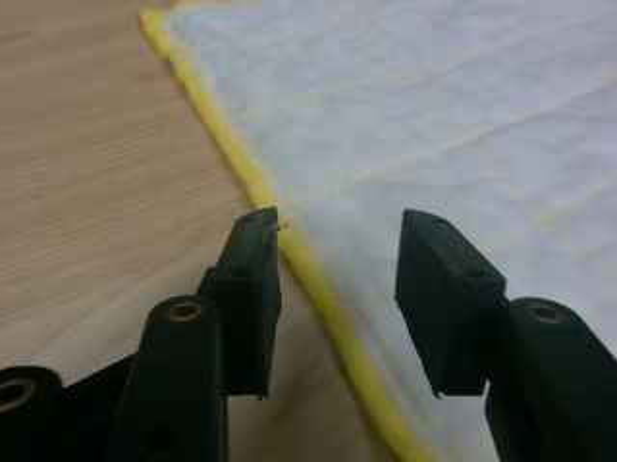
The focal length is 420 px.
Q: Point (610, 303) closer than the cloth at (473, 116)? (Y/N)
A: Y
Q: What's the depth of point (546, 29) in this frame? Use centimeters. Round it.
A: Around 23 cm.
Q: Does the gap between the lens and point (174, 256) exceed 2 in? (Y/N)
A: Y
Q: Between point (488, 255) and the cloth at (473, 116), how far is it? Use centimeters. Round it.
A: 7 cm or so.
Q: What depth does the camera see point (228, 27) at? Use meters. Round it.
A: Close to 0.21 m.
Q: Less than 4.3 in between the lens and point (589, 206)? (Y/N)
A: N
